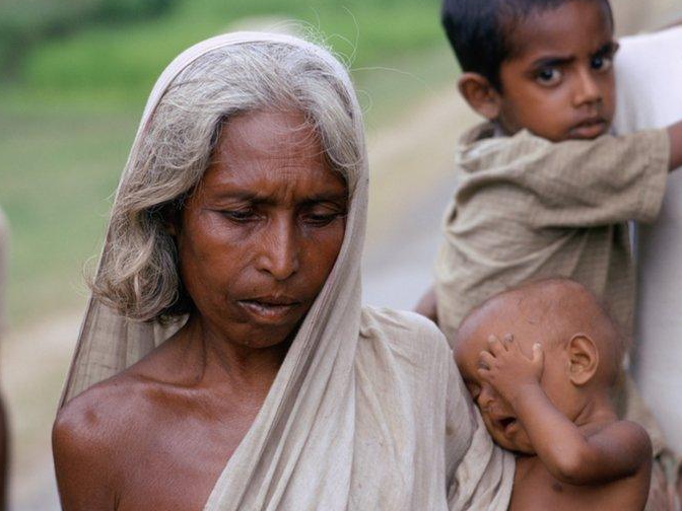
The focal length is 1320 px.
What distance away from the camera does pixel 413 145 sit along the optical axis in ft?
53.6

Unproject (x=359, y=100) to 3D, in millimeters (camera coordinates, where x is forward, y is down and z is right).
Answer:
(2611, -307, 37)

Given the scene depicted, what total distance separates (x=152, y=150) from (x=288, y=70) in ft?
0.93

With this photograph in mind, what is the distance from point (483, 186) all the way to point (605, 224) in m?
0.30

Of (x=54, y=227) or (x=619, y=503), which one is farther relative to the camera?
(x=54, y=227)

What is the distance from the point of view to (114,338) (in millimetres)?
2558

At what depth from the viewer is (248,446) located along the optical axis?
7.63ft

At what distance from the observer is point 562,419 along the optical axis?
8.40ft

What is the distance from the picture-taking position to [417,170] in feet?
50.6

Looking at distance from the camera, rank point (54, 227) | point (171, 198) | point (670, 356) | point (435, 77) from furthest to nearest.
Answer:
point (435, 77) > point (54, 227) > point (670, 356) > point (171, 198)

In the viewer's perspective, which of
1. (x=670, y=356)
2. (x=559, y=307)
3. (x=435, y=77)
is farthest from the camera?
(x=435, y=77)

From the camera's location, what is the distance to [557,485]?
2.62 m

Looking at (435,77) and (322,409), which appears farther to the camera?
(435,77)

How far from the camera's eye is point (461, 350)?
278 centimetres

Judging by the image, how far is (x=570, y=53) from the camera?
10.3 feet

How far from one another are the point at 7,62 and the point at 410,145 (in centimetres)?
999

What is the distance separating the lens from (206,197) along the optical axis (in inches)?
91.2

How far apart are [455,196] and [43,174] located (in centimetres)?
1374

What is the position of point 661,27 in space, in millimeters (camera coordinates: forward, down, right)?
(3621, -627, 881)

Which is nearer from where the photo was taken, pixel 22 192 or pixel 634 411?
pixel 634 411

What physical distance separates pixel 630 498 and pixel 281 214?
919 mm

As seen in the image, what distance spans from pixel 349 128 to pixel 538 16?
979 mm

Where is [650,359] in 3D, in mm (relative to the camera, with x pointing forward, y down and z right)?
(3301, 261, 775)
